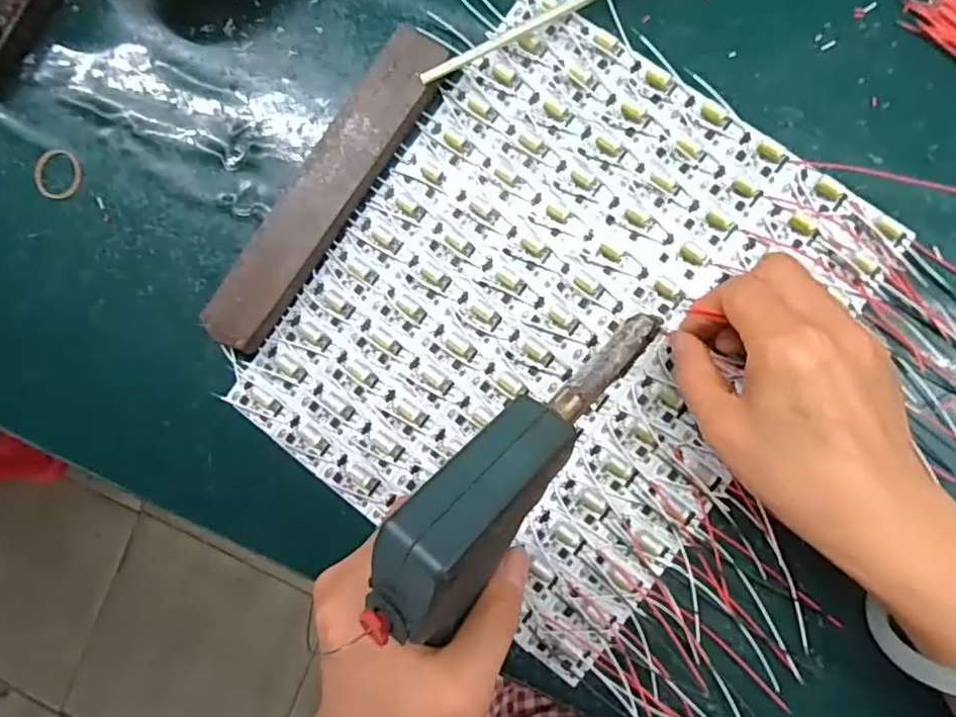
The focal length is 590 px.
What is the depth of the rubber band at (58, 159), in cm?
36.2
